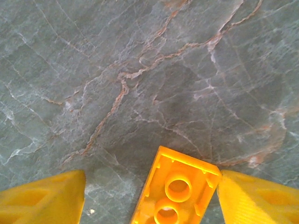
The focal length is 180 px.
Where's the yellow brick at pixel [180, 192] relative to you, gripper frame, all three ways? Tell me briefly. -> Looks like 0.015 m right, 0.006 m down and 0.003 m back.
